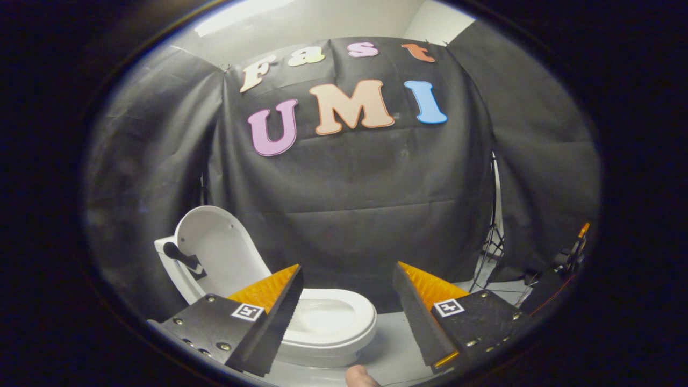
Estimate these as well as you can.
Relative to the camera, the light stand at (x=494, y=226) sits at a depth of 69.8 centimetres.
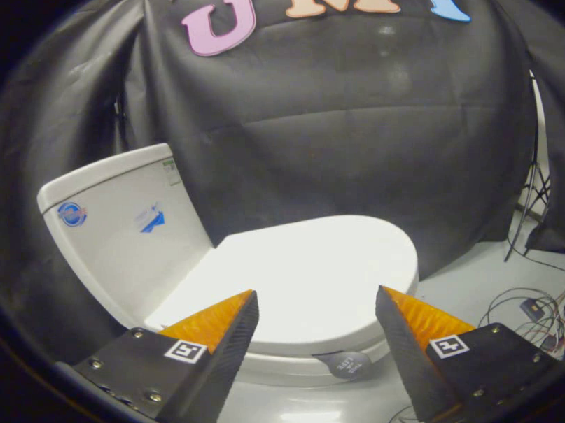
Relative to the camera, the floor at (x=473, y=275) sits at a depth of 56.5 centimetres.
